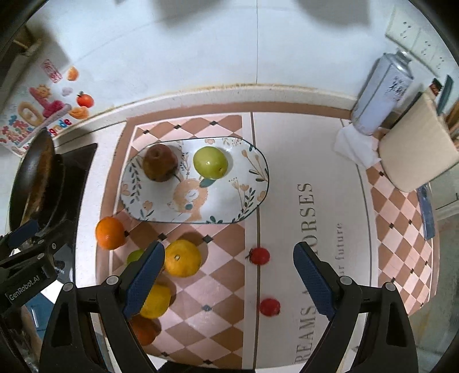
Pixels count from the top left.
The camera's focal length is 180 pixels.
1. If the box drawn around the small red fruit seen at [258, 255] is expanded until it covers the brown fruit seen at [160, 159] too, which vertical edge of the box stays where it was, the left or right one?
Right
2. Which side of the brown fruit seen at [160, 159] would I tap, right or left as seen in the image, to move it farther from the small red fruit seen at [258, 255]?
Right
